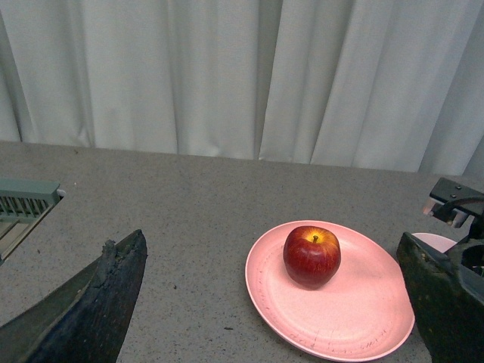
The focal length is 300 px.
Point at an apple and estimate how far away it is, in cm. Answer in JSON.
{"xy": [311, 253], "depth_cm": 39.1}
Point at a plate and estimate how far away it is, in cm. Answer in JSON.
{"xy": [355, 319], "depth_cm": 38.6}
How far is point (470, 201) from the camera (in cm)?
32.7
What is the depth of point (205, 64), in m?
0.636
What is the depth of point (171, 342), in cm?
35.5
